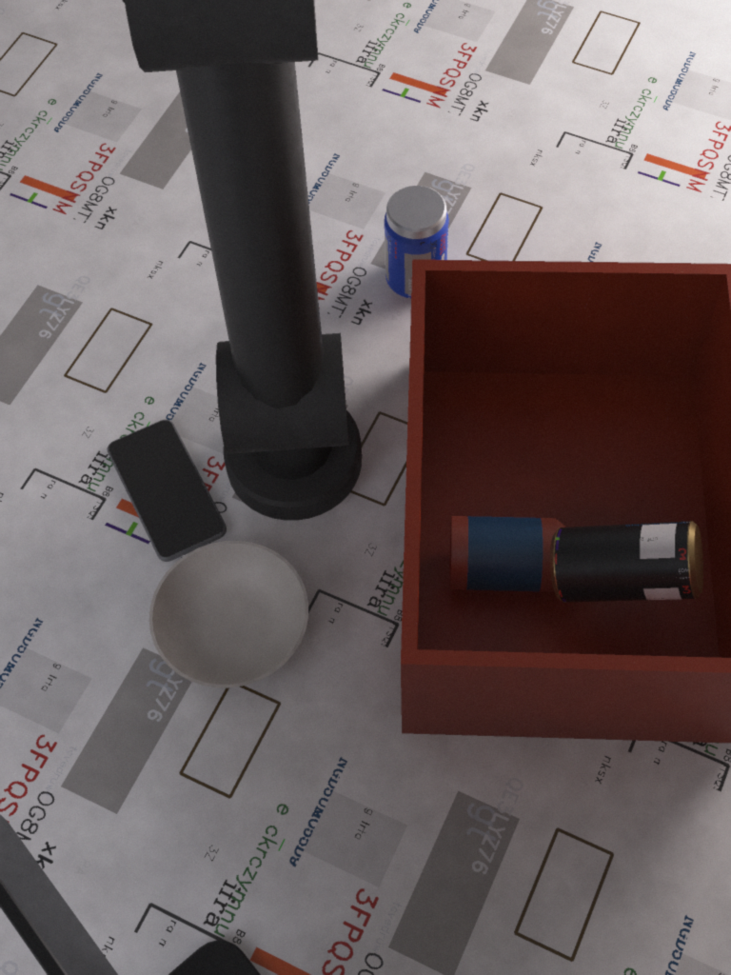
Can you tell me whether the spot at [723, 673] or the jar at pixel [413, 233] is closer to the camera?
the spot at [723, 673]

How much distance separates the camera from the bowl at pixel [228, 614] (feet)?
4.0 ft

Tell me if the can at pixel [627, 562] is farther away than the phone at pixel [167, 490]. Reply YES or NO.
NO

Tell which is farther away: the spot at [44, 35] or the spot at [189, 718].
the spot at [44, 35]

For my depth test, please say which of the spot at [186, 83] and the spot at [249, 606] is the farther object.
the spot at [249, 606]

